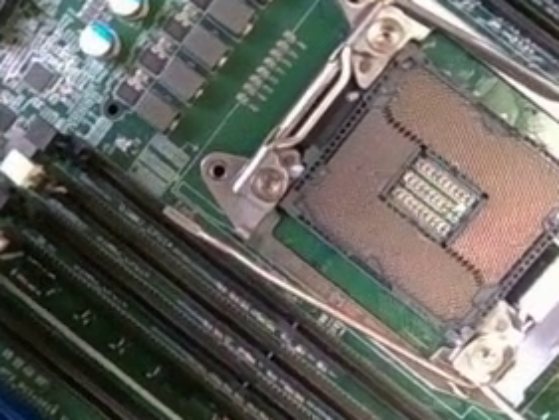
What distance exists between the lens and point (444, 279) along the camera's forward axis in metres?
0.208

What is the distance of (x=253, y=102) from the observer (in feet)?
0.680

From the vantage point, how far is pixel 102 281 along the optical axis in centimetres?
20.5

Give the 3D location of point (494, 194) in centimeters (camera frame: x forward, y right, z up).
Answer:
(20.7, 5.3, 0.4)

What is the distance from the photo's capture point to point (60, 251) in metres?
0.207

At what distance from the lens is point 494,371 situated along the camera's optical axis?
20.6cm

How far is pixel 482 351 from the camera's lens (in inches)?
8.11

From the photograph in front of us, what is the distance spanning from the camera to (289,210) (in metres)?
0.204

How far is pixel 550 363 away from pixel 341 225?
0.211 ft

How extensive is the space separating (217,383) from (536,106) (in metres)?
0.108

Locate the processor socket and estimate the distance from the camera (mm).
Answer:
(426,202), 209 mm

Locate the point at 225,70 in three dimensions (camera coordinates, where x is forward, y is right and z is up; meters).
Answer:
(0.207, -0.014, 0.036)

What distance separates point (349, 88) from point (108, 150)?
6.5cm

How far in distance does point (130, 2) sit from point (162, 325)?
0.084 m

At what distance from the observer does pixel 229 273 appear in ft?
0.668
